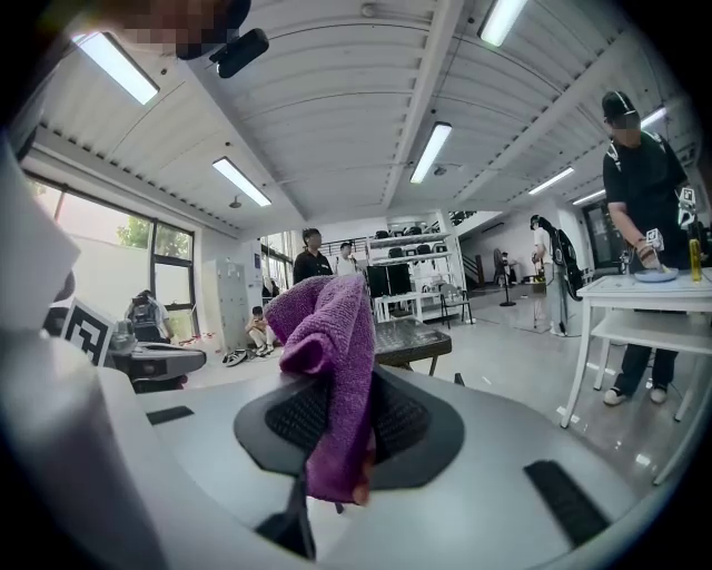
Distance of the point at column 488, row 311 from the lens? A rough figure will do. ~3.3 metres
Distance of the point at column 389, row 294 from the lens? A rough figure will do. ~2.6 metres
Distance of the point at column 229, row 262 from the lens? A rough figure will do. ~3.1 metres
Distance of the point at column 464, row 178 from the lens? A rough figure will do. ~2.9 metres
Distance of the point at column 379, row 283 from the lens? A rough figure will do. ~2.5 metres
